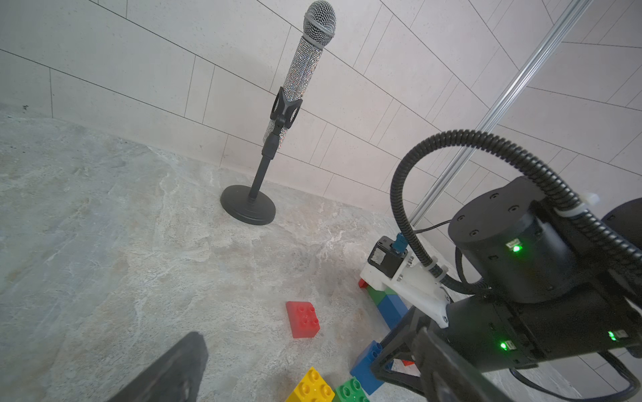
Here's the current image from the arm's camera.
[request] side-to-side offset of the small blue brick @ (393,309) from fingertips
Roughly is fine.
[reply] It comes to 13cm to the right.
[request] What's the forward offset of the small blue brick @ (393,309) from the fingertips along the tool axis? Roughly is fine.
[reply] Estimated 20cm.
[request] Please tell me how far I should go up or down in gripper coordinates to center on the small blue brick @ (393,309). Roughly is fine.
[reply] You'd move 21cm down.
